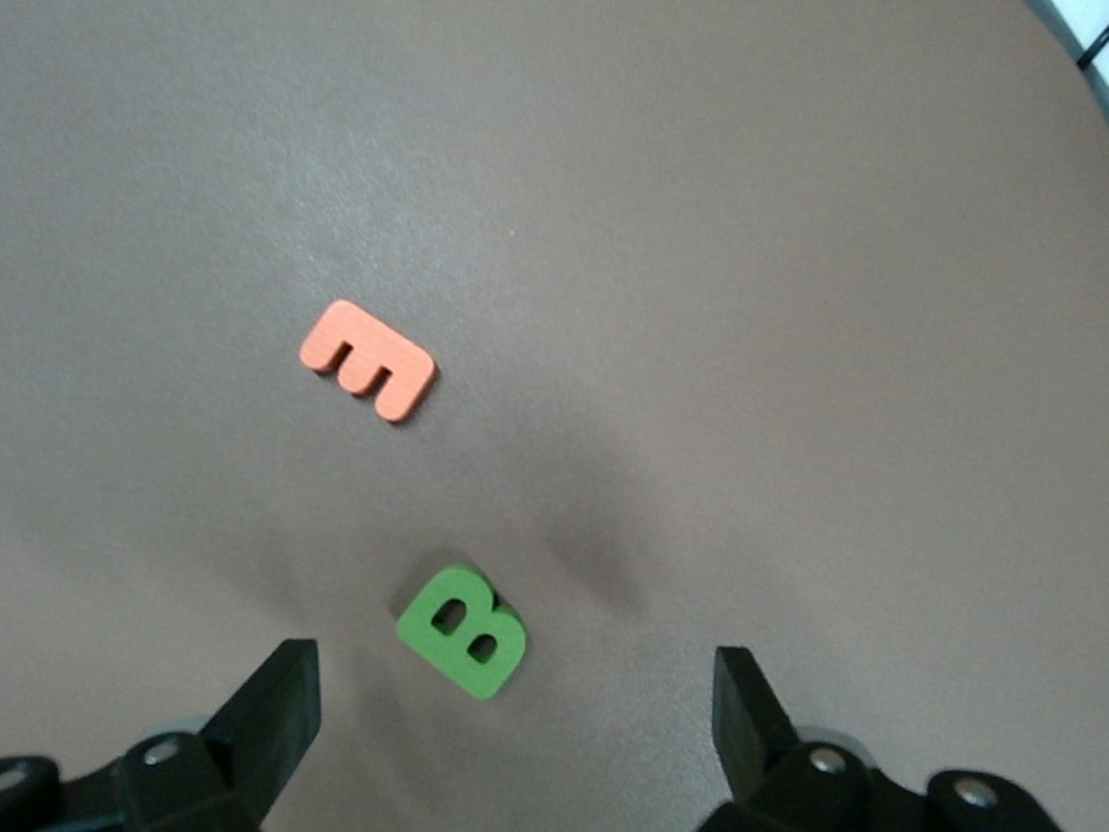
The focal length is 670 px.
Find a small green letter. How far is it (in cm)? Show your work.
Position in the image: (475, 650)
Opposite edges: (421, 590), (515, 667)
Apparent span = sqrt((515 - 421)^2 + (667 - 590)^2) = 122 px
True span: about 3.1 cm
Distance from the camera = focal length * true span / apparent span = 670 * 3.1 / 122 = 17.0 cm
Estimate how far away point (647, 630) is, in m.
0.185
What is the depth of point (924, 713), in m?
0.191
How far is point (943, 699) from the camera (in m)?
0.192
